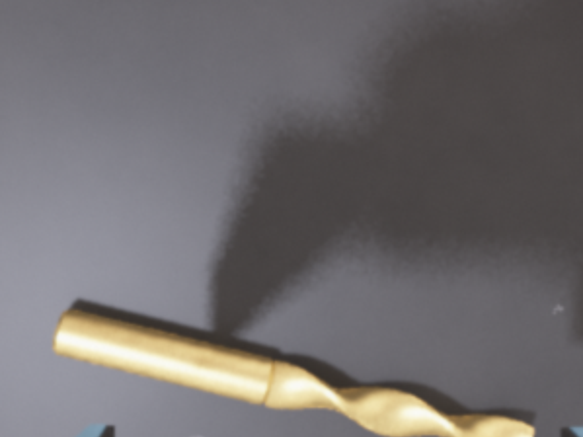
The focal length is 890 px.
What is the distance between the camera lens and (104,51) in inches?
8.47

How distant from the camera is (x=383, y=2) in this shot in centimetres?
21.7

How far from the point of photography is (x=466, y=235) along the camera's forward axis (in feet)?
0.732

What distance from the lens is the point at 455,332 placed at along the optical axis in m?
0.226
